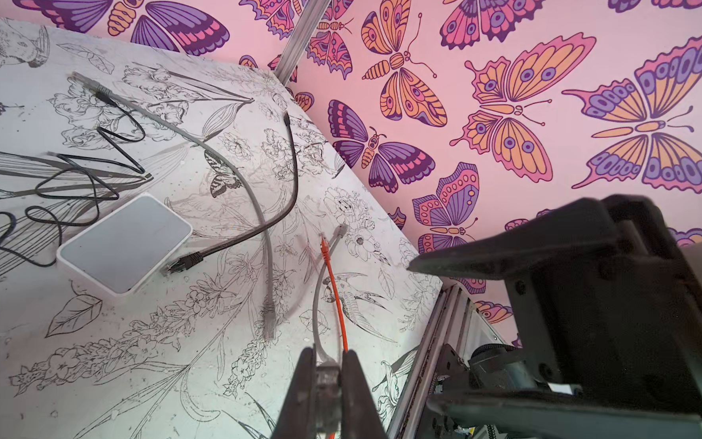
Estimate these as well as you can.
Between the spot at pixel (349,268) and the spot at pixel (440,106), which is at greater depth? the spot at pixel (440,106)
How much further from the lens than the spot at pixel (12,430) is the spot at pixel (483,348)? about 0.226m
the depth at the spot at pixel (82,272)? about 0.212m
what depth is the spot at pixel (40,145) at about 0.259m
